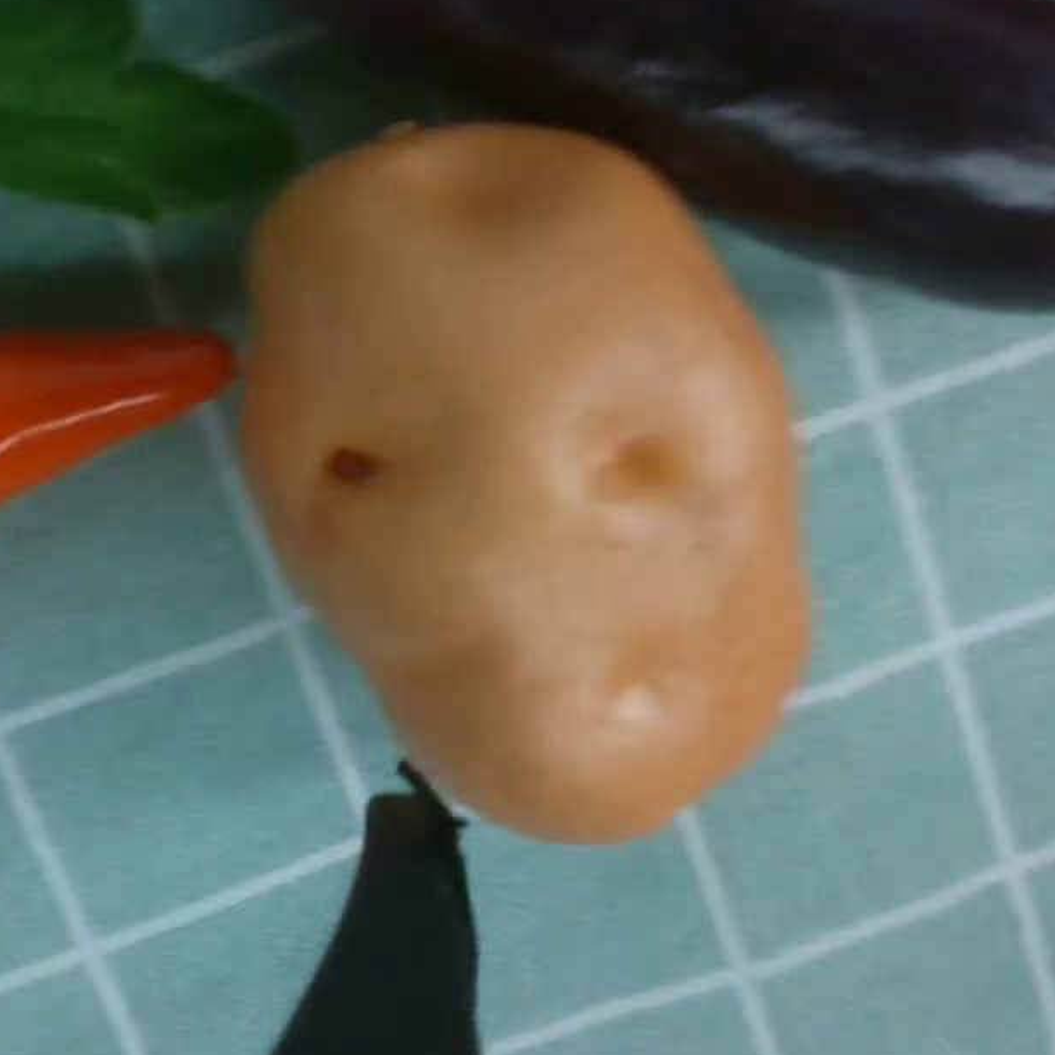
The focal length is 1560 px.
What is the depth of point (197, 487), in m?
0.228
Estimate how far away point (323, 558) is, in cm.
18.3
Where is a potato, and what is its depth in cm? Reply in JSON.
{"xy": [520, 427], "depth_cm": 17.0}
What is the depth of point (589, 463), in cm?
17.1
